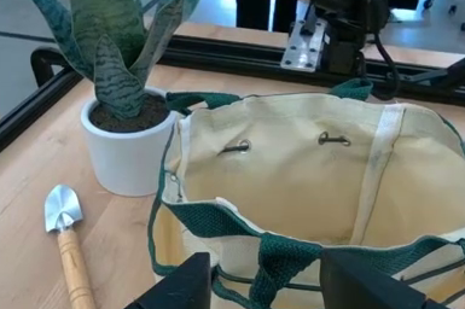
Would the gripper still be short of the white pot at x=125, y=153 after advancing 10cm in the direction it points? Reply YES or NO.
YES

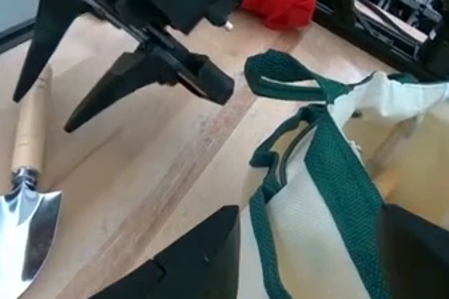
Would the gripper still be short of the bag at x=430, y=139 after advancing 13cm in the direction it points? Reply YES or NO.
YES

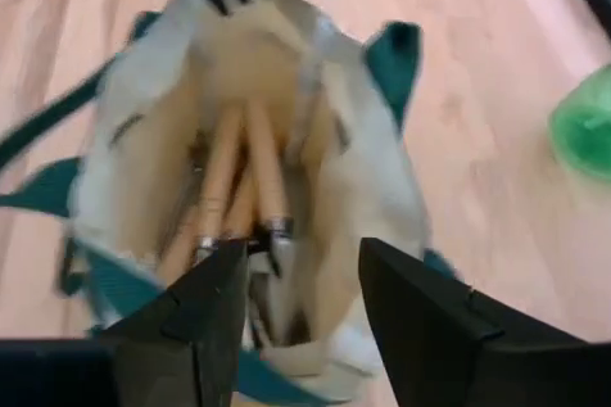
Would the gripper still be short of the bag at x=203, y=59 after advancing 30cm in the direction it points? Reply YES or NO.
NO

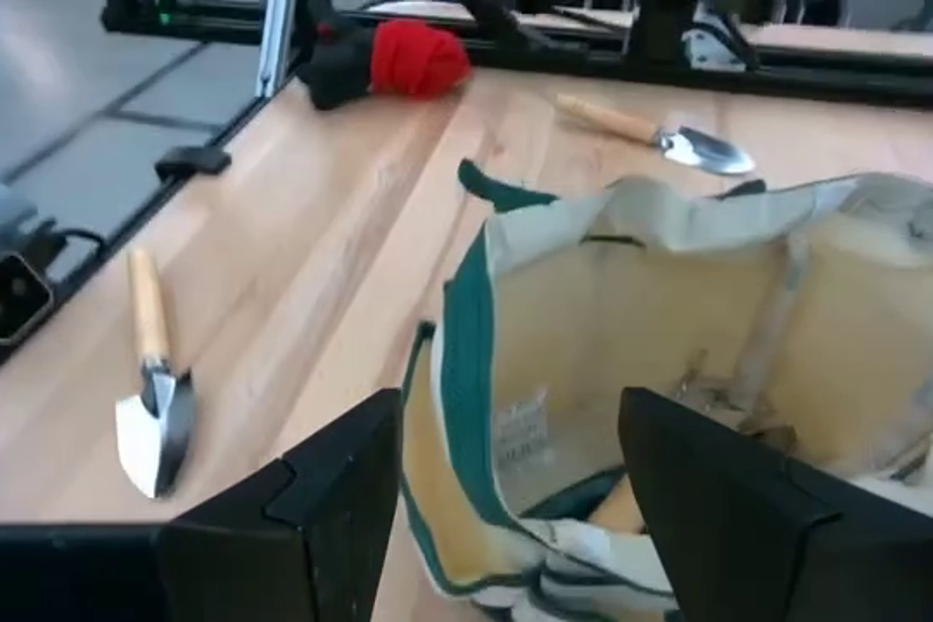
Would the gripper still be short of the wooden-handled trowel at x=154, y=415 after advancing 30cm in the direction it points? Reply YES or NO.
NO

